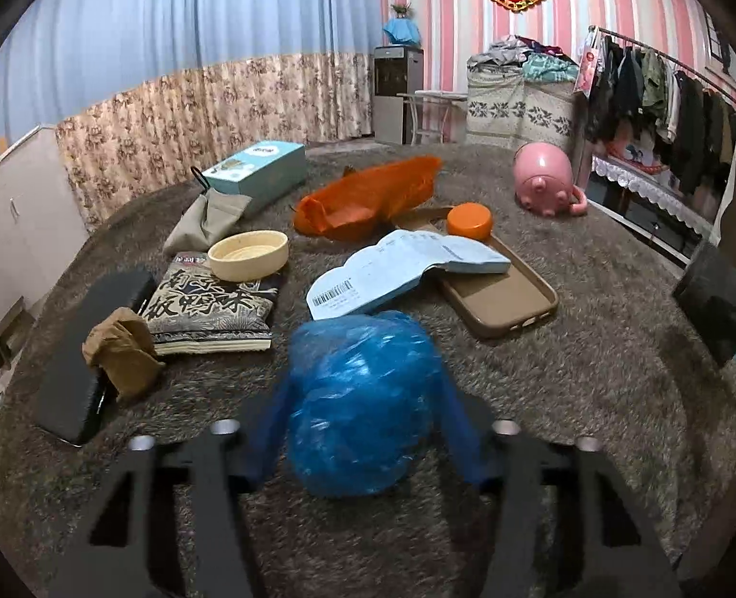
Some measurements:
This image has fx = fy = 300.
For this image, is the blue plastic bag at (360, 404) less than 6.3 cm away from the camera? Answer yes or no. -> no
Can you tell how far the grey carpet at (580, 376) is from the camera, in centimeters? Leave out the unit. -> 13.7
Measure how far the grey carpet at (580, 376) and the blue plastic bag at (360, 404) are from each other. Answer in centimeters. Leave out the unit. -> 13.9
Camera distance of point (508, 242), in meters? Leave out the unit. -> 0.238
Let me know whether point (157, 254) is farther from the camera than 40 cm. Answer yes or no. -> no
